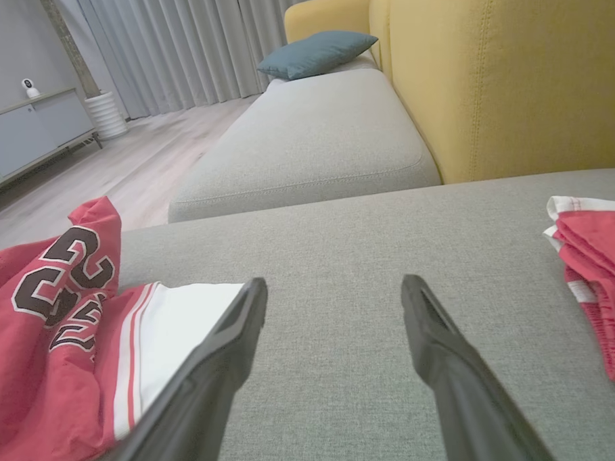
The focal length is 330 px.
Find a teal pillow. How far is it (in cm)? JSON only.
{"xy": [306, 58], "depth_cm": 151.0}
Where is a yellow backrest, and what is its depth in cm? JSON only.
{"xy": [534, 71], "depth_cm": 44.4}
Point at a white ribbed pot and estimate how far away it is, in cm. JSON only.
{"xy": [110, 124], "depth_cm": 303.0}
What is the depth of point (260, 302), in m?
0.10
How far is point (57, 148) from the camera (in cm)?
239.3
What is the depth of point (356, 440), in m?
0.20
